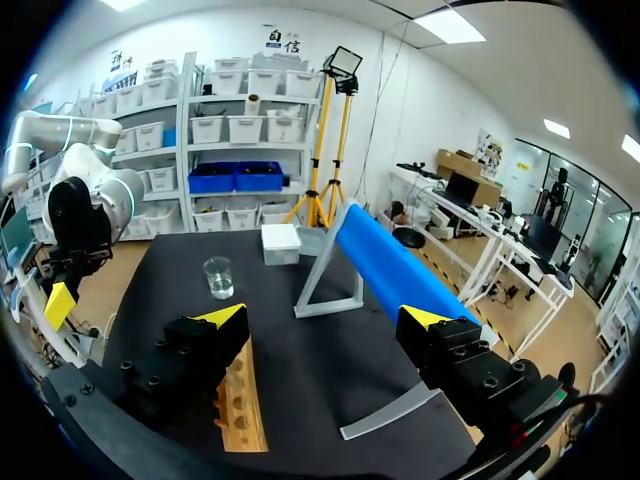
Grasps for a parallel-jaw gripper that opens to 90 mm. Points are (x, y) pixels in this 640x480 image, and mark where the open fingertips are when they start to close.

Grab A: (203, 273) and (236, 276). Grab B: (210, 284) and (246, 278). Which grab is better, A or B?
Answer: A

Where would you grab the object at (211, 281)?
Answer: [[202, 278], [236, 271]]

